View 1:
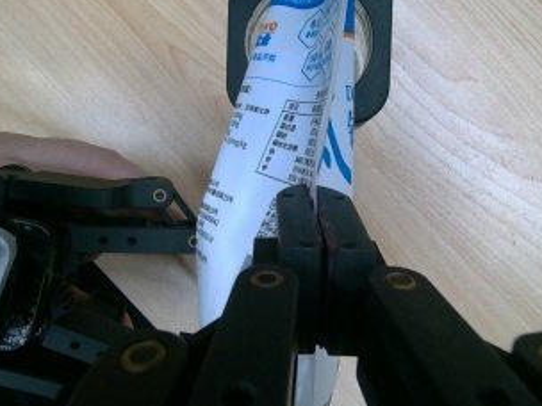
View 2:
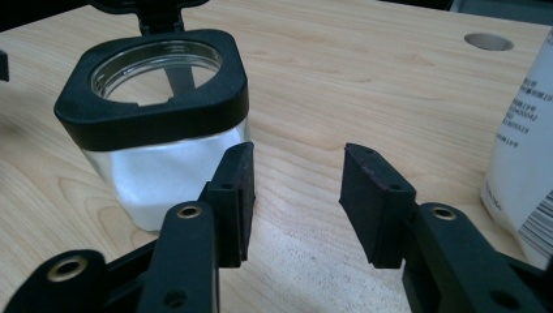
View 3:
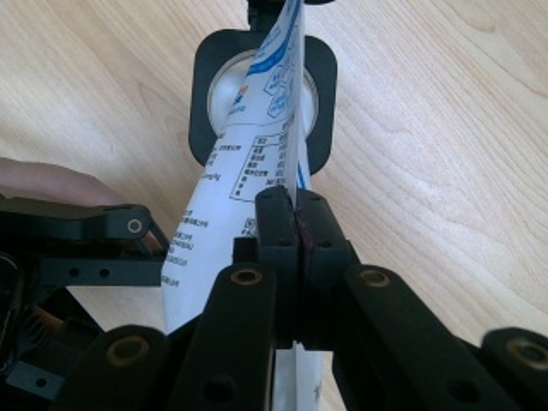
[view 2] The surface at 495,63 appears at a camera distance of 28.5 centimeters.
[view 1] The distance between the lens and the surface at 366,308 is 7.4 centimeters.
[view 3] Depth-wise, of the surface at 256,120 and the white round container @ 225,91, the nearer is the surface at 256,120.
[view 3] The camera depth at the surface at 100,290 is 26.9 centimeters.
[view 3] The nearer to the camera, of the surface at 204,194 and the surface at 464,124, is the surface at 204,194.
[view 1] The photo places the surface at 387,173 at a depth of 25.2 centimeters.
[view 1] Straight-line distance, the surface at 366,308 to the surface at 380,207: 18.8 centimeters.
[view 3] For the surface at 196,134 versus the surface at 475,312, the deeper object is the surface at 475,312.
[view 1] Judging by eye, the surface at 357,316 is 8.0 centimeters from the camera.
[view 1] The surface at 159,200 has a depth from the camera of 15.0 centimeters.
